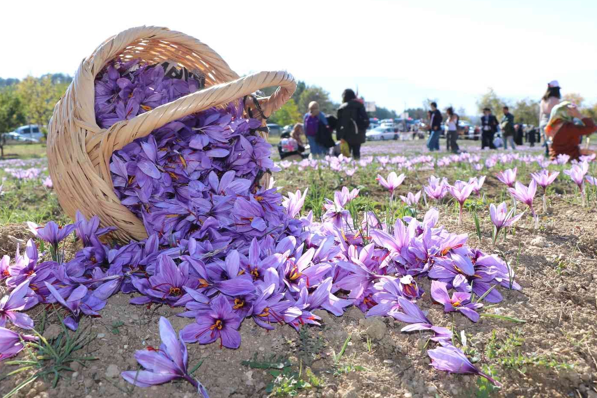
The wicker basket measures 20.5 centimeters across.
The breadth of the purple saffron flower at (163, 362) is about 4.8 centimeters.
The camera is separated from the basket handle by 52.7 centimeters.
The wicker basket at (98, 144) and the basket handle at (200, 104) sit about 10.4 centimeters from each other.
